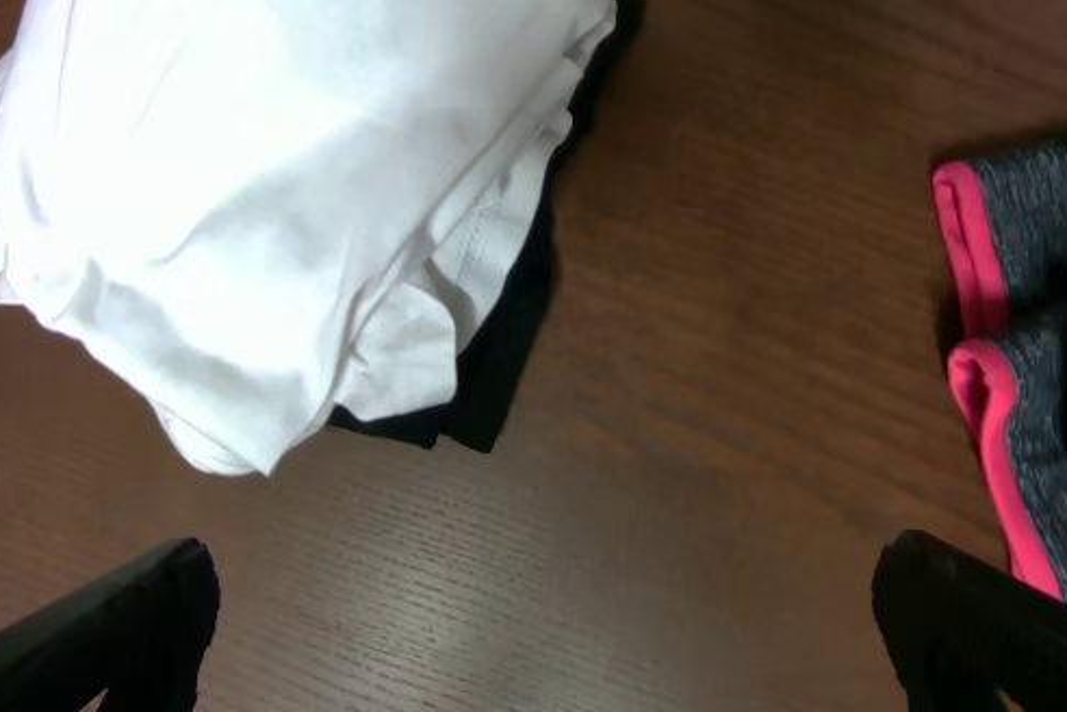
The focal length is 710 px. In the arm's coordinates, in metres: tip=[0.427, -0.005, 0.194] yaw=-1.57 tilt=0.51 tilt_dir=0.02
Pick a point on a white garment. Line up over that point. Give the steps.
White garment: pixel (226, 176)
Where the gripper would land: (552, 427)
Gap right in the image ~ -0.102 m
Gap up in the image ~ 0.084 m
Image right, in the arm's axes = (cos(yaw), sin(yaw)) = (cos(-1.57), sin(-1.57)) = (0.001, -1.000)
Image up, in the arm's axes = (-sin(yaw), cos(yaw)) = (1.000, 0.001)
Move = gap right * image right + gap up * image up = -0.102 * (0.001, -1.000) + 0.084 * (1.000, 0.001) = (0.084, 0.102) m
New position = tip + move = (0.427, -0.005) + (0.084, 0.102) = (0.511, 0.097) m
Length of the move = sqrt(0.084**2 + 0.102**2) = 0.132 m
Lined up before moving (within 0.02 m)? 0.132 >= 0.02, so no
